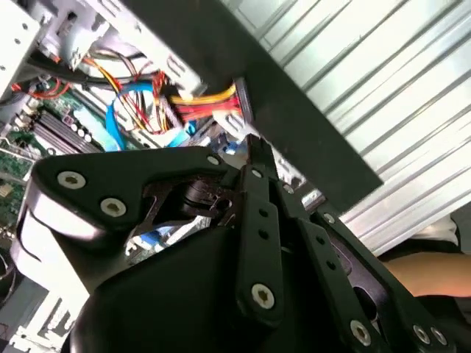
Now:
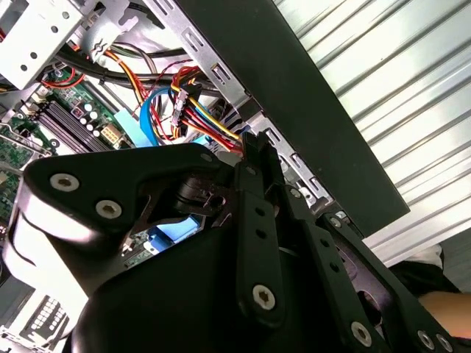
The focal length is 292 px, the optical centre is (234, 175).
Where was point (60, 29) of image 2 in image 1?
[23, 40]
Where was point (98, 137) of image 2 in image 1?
[91, 142]
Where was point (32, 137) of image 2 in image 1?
[30, 148]
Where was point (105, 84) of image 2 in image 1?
[91, 90]
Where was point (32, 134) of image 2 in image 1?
[30, 145]
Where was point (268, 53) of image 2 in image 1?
[217, 42]
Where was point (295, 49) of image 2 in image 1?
[242, 35]
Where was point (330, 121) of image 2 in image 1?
[288, 102]
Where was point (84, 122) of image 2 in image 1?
[75, 129]
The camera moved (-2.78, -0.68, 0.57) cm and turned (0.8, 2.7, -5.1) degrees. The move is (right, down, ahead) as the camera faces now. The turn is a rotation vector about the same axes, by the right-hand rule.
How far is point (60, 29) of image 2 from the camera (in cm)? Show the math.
Same point in image 1: (23, 40)
Lens distortion: small
With the camera's turn undone = (23, 40) rotated by (-0.8, -2.7, 5.1) degrees = (16, 21)
Disparity in x = 16 - 60 = -44 px
Pixels from centre = 16 - 234 = -218 px
Depth = (focal length * move right - pixels from centre * move ahead) / disparity = (292 * (-2.78) - (-218) * 0.57) / (-44) = (-811.76 - (-124.26)) / (-44) = -687.5 / (-44) = 15.6 cm
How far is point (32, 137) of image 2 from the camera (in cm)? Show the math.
Same point in image 1: (30, 148)
Lens distortion: small
With the camera's turn undone = (30, 148) rotated by (-0.8, -2.7, 5.1) degrees = (12, 132)
Disparity in x = 12 - 32 = -20 px
Pixels from centre = 12 - 234 = -222 px
Depth = (focal length * move right - pixels from centre * move ahead) / disparity = (292 * (-2.78) - (-222) * 0.57) / (-20) = (-811.76 - (-126.54)) / (-20) = -685.22 / (-20) = 34.3 cm
